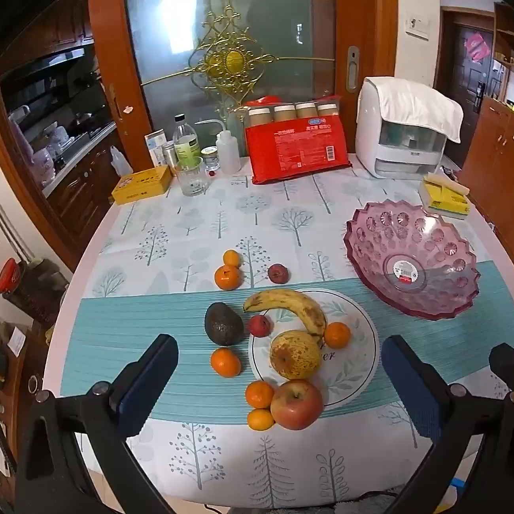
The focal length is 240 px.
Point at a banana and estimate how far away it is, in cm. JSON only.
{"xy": [292, 300], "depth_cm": 37.5}
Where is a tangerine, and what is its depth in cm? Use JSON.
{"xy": [226, 365], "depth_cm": 30.6}
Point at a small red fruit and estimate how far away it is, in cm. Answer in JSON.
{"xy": [279, 273], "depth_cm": 41.3}
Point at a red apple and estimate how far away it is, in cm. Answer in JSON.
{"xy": [297, 405], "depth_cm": 25.5}
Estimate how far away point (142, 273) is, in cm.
45.8
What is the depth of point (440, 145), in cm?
53.4
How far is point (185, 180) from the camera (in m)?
0.595
